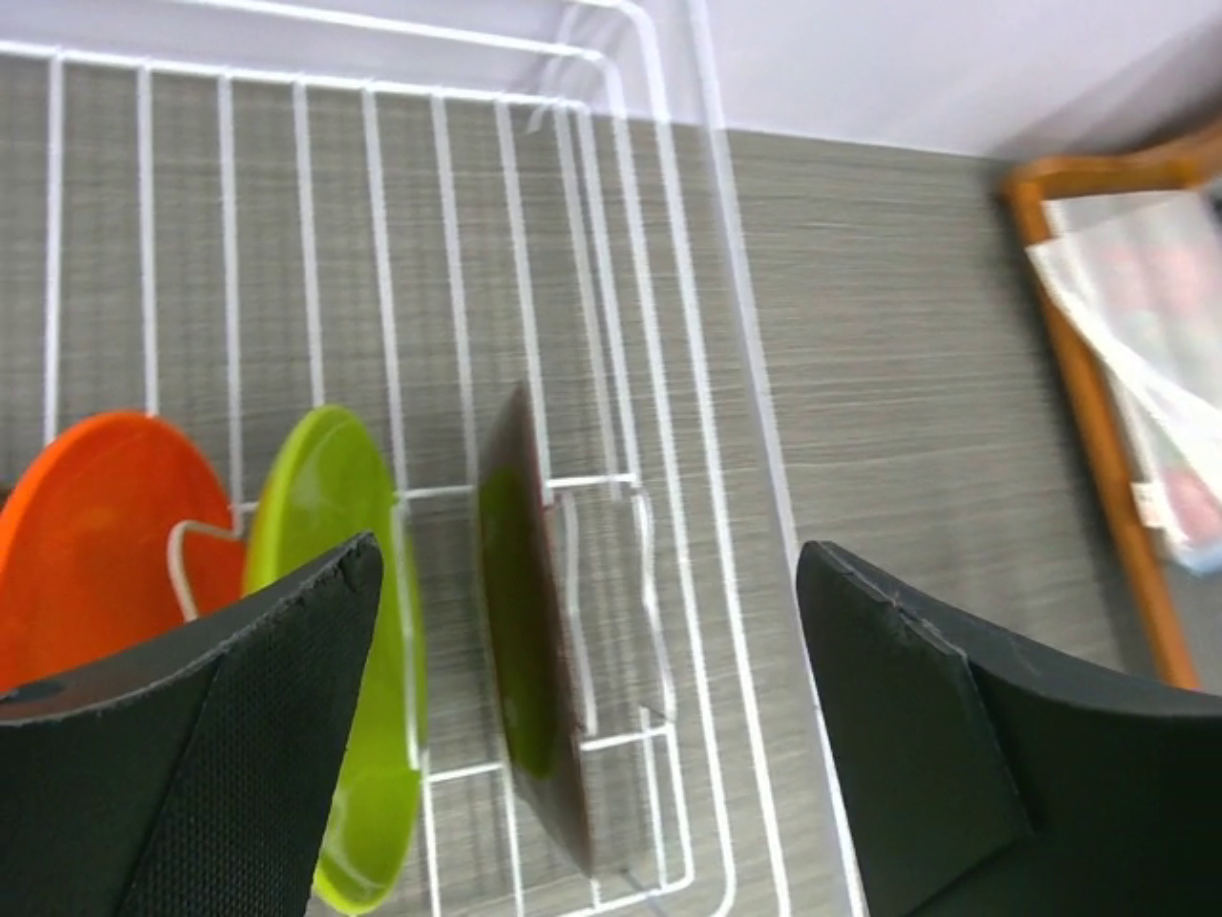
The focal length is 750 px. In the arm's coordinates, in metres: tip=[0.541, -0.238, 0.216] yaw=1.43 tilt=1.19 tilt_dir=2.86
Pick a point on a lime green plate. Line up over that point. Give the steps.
Lime green plate: pixel (386, 736)
Going straight down, the gripper lands at: (535, 584)
Error right in the image: about -0.029 m
Error up in the image: about -0.040 m
Image right, in the arm's axes = (cos(yaw), sin(yaw)) = (cos(1.43), sin(1.43)) = (0.140, 0.990)
Image up, in the arm's axes = (-sin(yaw), cos(yaw)) = (-0.990, 0.140)
Move = error right * image right + error up * image up = -0.029 * (0.140, 0.990) + (-0.040) * (-0.990, 0.140) = (0.036, -0.034) m
Goal = tip + move = (0.541, -0.238) + (0.036, -0.034) = (0.577, -0.272) m
Distance to move = sqrt(0.036^2 + (-0.034)^2) = 0.050 m
Lined up before moving (within 0.02 m)? 0.050 >= 0.02, so no
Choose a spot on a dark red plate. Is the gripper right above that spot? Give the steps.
Dark red plate: pixel (527, 650)
Going straight down, the gripper lands at: (535, 584)
Error right in the image: about 0.000 m
Error up in the image: about -0.016 m
Image right, in the arm's axes = (cos(yaw), sin(yaw)) = (cos(1.43), sin(1.43)) = (0.140, 0.990)
Image up, in the arm's axes = (-sin(yaw), cos(yaw)) = (-0.990, 0.140)
Move = error right * image right + error up * image up = 0.000 * (0.140, 0.990) + (-0.016) * (-0.990, 0.140) = (0.016, -0.002) m
Goal = tip + move = (0.541, -0.238) + (0.016, -0.002) = (0.557, -0.240) m
Distance to move = sqrt(0.016^2 + (-0.002)^2) = 0.016 m
Lined up (within 0.02 m)? 0.016 < 0.02, so yes
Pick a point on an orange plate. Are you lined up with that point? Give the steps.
Orange plate: pixel (96, 535)
Going straight down, the gripper lands at: (535, 584)
Error right in the image: about -0.112 m
Error up in the image: about 0.014 m
Image right, in the arm's axes = (cos(yaw), sin(yaw)) = (cos(1.43), sin(1.43)) = (0.140, 0.990)
Image up, in the arm's axes = (-sin(yaw), cos(yaw)) = (-0.990, 0.140)
Move = error right * image right + error up * image up = -0.112 * (0.140, 0.990) + 0.014 * (-0.990, 0.140) = (-0.030, -0.109) m
Goal = tip + move = (0.541, -0.238) + (-0.030, -0.109) = (0.511, -0.347) m
Distance to move = sqrt((-0.030)^2 + (-0.109)^2) = 0.113 m
Lined up (within 0.02 m)? 0.113 >= 0.02, so no
